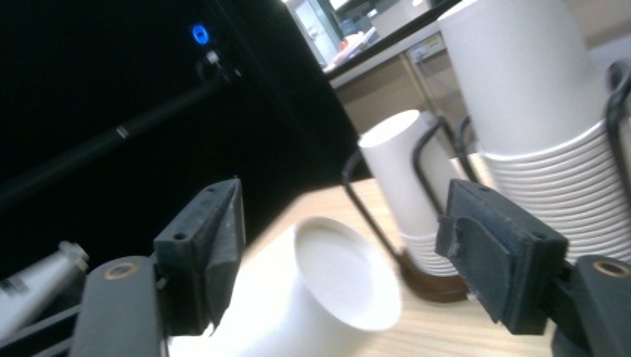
the spot at pixel (407, 258) depth estimate: 12.7 inches
the cup located at (343, 280) depth estimate: 5.1 inches
the spot at pixel (115, 146) depth estimate: 46.9 inches
the spot at pixel (265, 191) depth estimate: 61.0 inches
the spot at pixel (106, 43) depth estimate: 47.7 inches
the spot at pixel (615, 26) depth estimate: 46.0 inches
farther target (the spot at pixel (441, 316), the spot at pixel (185, 314)): The spot at pixel (441, 316)
Euclidean the spot at pixel (615, 26)–the cup located at (343, 280): 63.3 inches
